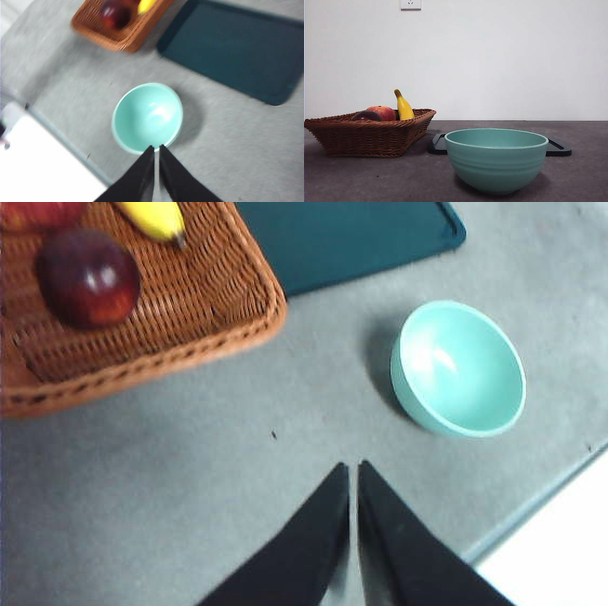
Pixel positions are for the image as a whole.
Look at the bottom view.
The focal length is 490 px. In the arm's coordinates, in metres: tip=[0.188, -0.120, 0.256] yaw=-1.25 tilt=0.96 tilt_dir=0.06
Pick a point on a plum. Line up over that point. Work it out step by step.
Plum: pixel (90, 278)
Spot straight below the gripper: (229, 590)
Error right in the picture: about -0.114 m
Error up in the picture: about 0.159 m
Picture right, in the arm's axes = (cos(yaw), sin(yaw)) = (cos(-1.25), sin(-1.25)) = (0.315, -0.949)
Picture up, in the arm's axes = (-sin(yaw), cos(yaw)) = (0.949, 0.315)
Move = error right * picture right + error up * picture up = -0.114 * (0.315, -0.949) + 0.159 * (0.949, 0.315) = (0.115, 0.158) m
New position = tip + move = (0.188, -0.120) + (0.115, 0.158) = (0.303, 0.038) m
Length of the move = sqrt(0.115^2 + 0.158^2) = 0.195 m
Lined up before moving (within 0.02 m)? 0.195 >= 0.02, so no
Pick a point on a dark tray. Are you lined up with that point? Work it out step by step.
Dark tray: pixel (336, 207)
Spot straight below the gripper: (229, 590)
Error right in the picture: about 0.059 m
Error up in the picture: about 0.355 m
Picture right, in the arm's axes = (cos(yaw), sin(yaw)) = (cos(-1.25), sin(-1.25)) = (0.315, -0.949)
Picture up, in the arm's axes = (-sin(yaw), cos(yaw)) = (0.949, 0.315)
Move = error right * picture right + error up * picture up = 0.059 * (0.315, -0.949) + 0.355 * (0.949, 0.315) = (0.355, 0.056) m
New position = tip + move = (0.188, -0.120) + (0.355, 0.056) = (0.543, -0.064) m
Length of the move = sqrt(0.355^2 + 0.056^2) = 0.359 m
Lined up (within 0.02 m)? 0.359 >= 0.02, so no
